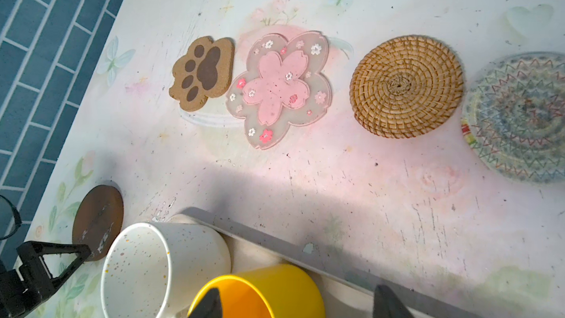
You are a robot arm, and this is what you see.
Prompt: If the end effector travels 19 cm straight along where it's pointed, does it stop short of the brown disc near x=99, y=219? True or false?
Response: True.

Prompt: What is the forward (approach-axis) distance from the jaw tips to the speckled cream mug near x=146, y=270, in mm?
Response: Approx. 133 mm.

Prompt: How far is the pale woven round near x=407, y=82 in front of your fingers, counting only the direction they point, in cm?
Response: Looks like 21.5 cm.

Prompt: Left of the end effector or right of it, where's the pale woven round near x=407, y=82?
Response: My answer: right.

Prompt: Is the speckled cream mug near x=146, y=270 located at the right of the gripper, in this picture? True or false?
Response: False.

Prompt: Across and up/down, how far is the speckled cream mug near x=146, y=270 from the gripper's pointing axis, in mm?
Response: Shift 154 mm left and 148 mm down.

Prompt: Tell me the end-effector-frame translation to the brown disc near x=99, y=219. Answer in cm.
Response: You'd move 30.4 cm left, 19.6 cm down and 26.0 cm forward.

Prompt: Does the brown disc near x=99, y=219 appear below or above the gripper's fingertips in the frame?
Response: The brown disc near x=99, y=219 appears above the gripper's fingertips in the frame.

